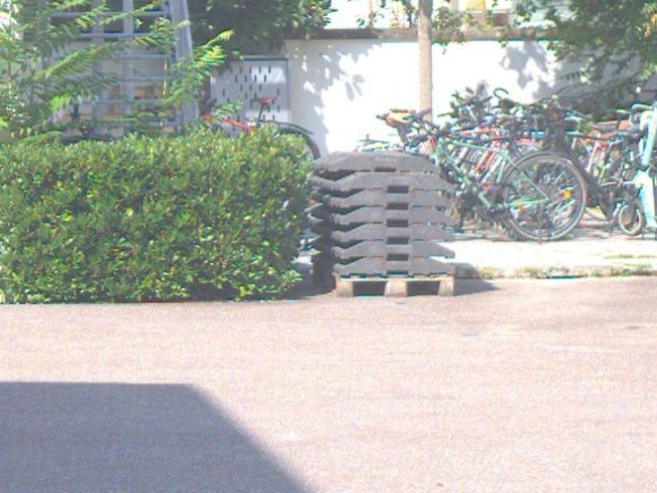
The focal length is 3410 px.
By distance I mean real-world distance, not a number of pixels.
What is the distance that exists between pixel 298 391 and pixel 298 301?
617cm

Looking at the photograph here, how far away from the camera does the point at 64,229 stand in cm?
2246

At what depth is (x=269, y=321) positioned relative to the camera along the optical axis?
2159 centimetres

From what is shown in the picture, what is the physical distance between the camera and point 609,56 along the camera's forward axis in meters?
33.6

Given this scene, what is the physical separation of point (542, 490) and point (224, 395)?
3821mm

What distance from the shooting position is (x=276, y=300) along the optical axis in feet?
74.9

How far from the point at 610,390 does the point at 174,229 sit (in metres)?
6.17

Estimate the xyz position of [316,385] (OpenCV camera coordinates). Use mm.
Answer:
(-62, 684, 16865)

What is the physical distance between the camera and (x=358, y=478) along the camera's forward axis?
1314 centimetres

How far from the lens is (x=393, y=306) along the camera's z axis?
22.9 meters

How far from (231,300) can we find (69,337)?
2762mm

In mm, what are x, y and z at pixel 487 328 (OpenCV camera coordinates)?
(994, 503, 21441)

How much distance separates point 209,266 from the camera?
22523 mm

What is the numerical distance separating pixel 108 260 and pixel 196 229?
62 cm

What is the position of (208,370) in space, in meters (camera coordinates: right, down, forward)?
(-0.63, 0.65, 17.94)

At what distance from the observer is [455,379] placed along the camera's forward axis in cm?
1734

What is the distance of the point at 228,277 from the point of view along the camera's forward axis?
2263cm

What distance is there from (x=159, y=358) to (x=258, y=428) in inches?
155
